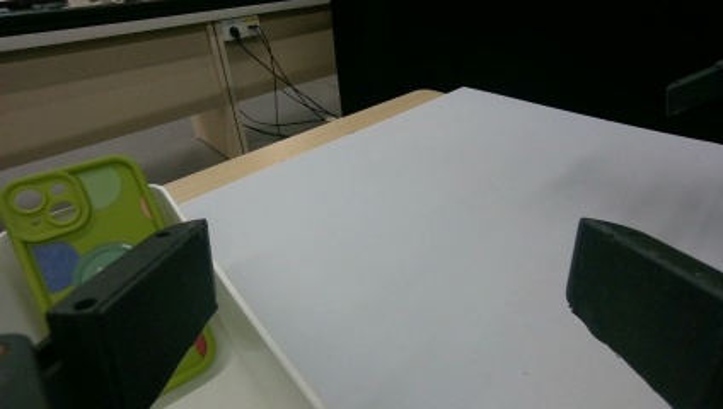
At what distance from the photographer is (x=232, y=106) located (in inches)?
66.76

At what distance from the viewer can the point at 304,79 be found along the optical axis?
74.27 inches

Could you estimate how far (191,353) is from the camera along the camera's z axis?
0.777 feet

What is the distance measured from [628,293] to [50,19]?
1.197 metres

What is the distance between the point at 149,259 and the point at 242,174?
0.453 metres

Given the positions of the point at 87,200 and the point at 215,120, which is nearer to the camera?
the point at 87,200

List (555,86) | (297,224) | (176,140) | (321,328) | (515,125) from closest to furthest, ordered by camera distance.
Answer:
1. (321,328)
2. (297,224)
3. (515,125)
4. (555,86)
5. (176,140)

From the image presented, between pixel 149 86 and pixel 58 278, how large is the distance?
151.3 centimetres

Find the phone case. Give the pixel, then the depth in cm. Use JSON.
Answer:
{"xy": [65, 218], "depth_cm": 22.0}

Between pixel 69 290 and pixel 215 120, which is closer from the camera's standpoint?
pixel 69 290

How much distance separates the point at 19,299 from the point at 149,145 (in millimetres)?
2252

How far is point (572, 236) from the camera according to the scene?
34.5cm

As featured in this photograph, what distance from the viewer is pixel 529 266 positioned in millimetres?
312

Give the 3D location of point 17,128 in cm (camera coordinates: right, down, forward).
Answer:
(-120.0, -26.8, 128.5)

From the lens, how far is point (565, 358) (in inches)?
9.45

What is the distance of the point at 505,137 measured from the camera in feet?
1.743

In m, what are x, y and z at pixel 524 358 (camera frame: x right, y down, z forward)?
(0.107, 0.101, 0.241)

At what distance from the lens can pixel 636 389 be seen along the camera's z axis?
0.222m
